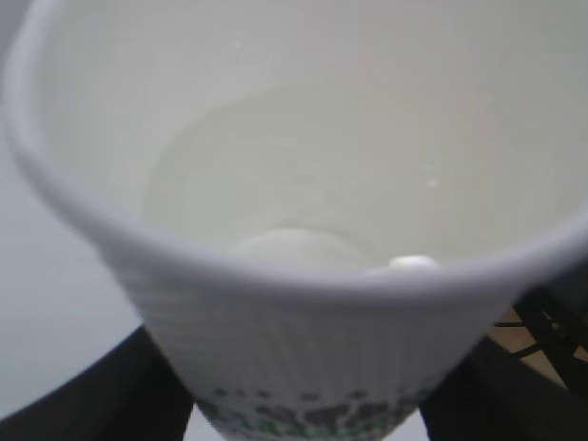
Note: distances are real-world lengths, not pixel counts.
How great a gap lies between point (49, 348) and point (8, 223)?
0.173m

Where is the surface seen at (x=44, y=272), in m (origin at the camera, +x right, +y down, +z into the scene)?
(-0.219, 0.045, 0.418)

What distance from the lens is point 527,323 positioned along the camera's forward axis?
378mm

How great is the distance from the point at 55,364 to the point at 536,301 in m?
0.365

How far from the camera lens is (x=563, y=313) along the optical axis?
1.147 ft

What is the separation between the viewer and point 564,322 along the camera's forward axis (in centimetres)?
35.0

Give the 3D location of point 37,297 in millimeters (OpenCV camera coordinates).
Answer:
(-213, 64, 397)

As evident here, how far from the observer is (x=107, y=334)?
0.366 meters

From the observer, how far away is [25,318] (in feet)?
1.253

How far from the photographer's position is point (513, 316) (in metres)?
0.385

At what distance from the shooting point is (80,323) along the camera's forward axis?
37.6cm

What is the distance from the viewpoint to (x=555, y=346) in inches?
14.22

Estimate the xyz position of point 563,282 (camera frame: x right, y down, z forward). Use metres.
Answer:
(0.205, 0.047, 0.359)

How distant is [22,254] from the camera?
1.431ft
